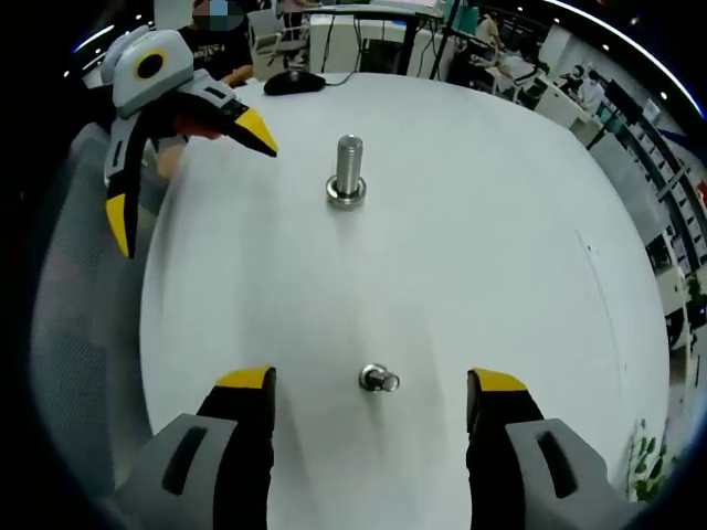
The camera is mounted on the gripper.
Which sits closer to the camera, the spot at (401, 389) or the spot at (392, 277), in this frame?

the spot at (401, 389)

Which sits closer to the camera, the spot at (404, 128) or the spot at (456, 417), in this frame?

the spot at (456, 417)

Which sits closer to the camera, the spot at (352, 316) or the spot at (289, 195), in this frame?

the spot at (352, 316)

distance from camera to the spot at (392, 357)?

161 millimeters

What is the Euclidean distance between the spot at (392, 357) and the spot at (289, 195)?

171 millimeters

